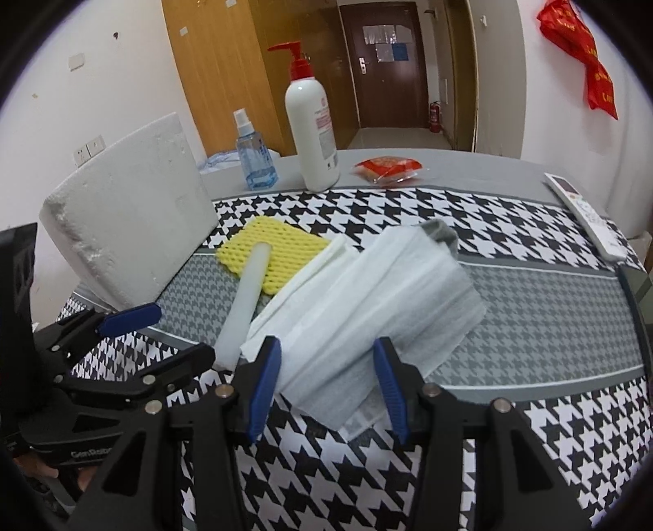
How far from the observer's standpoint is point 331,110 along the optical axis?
199.8 cm

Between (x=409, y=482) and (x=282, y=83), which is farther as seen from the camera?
(x=282, y=83)

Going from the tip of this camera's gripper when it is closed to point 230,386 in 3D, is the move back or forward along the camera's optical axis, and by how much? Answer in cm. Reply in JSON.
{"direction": "back", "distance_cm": 5.1}

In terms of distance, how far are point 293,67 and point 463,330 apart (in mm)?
307

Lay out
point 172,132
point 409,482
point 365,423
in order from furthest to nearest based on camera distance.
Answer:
point 172,132
point 365,423
point 409,482

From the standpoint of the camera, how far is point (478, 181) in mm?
273

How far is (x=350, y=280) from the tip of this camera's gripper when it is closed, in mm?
38

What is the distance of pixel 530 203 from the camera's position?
0.227m

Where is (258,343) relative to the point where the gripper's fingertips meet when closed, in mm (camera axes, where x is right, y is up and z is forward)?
(-44, -5, 23)

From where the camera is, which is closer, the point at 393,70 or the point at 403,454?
the point at 403,454

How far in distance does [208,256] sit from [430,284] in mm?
231

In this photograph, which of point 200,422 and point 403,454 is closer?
point 200,422

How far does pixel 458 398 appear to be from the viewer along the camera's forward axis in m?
0.117

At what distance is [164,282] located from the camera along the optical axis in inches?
9.03

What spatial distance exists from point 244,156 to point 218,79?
1.274 meters

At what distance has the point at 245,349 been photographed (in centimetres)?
15.5

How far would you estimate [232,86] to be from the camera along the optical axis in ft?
3.356

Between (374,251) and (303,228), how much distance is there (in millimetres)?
133

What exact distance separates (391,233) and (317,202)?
6.59 inches

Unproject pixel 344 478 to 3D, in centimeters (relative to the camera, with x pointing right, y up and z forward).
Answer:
(0.9, -10.4, 9.9)

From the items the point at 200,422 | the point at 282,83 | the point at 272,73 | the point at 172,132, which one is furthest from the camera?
the point at 282,83

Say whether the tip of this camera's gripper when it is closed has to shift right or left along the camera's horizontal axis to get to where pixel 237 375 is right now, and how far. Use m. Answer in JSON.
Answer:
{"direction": "left", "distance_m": 0.036}

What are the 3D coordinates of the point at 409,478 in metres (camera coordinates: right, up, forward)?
(0.042, -0.103, 0.092)

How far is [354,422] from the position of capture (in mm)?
121

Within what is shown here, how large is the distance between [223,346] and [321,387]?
81 mm

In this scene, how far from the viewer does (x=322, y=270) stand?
16.8cm

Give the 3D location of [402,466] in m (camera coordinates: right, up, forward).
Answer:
(0.039, -0.097, 0.098)
